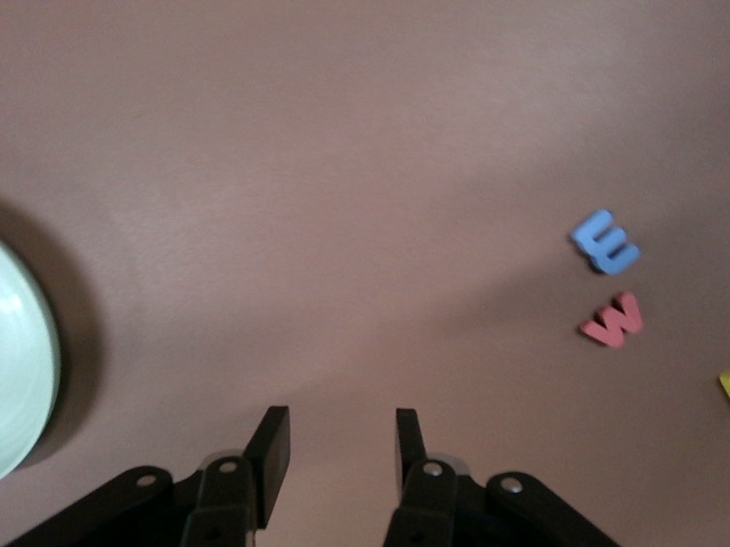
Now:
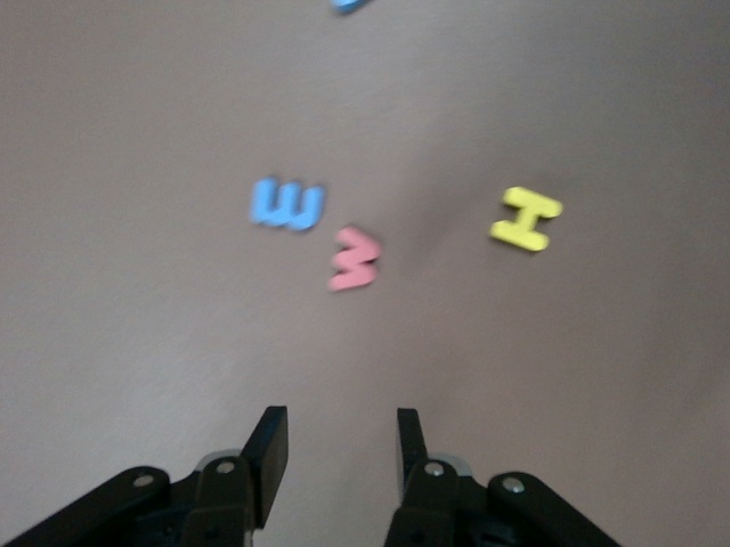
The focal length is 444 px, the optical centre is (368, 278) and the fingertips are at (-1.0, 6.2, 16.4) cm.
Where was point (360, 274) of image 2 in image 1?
[610, 334]
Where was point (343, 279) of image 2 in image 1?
[596, 329]
